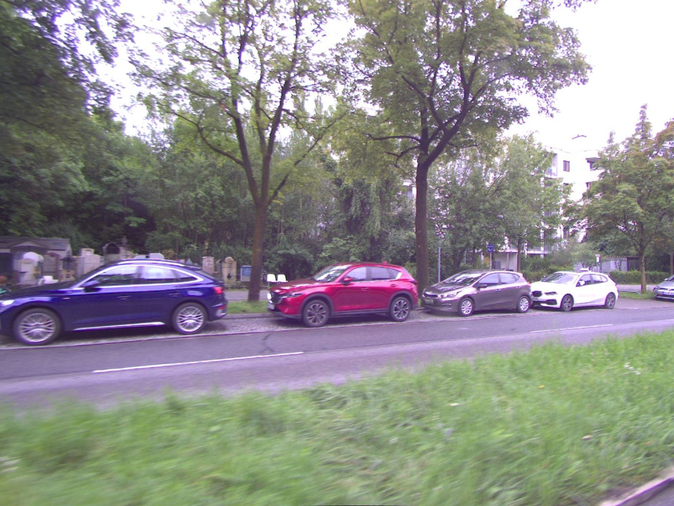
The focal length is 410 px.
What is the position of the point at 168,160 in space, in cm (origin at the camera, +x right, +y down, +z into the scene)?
(-1093, -576, 2781)

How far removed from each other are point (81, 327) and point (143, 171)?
21.6 m

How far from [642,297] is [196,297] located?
20.1m

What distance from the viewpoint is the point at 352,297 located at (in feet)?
37.7

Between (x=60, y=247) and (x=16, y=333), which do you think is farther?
(x=60, y=247)

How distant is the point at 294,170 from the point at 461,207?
1306 centimetres

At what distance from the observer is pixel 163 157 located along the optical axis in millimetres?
27902

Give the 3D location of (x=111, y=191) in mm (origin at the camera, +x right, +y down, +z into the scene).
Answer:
(-14407, -3794, 27530)

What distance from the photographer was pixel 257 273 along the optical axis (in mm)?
13615

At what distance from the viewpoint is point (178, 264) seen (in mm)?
9793

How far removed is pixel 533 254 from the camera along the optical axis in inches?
1843

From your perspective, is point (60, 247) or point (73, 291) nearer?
point (73, 291)

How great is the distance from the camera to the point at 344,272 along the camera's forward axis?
11.4 metres

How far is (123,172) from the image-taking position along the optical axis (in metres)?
27.3

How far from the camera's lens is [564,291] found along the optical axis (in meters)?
15.1

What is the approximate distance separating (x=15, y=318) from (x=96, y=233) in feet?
69.0

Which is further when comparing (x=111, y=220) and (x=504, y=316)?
(x=111, y=220)

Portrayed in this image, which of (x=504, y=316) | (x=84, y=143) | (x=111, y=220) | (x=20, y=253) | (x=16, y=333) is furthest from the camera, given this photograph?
(x=111, y=220)

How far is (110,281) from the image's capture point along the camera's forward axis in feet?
29.9

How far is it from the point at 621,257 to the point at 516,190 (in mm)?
26026

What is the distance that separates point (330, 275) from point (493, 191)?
18872 mm

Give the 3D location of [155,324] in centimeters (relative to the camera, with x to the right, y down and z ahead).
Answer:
(-425, 160, 999)

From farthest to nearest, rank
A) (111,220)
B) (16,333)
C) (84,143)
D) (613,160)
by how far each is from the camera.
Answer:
(111,220), (613,160), (84,143), (16,333)
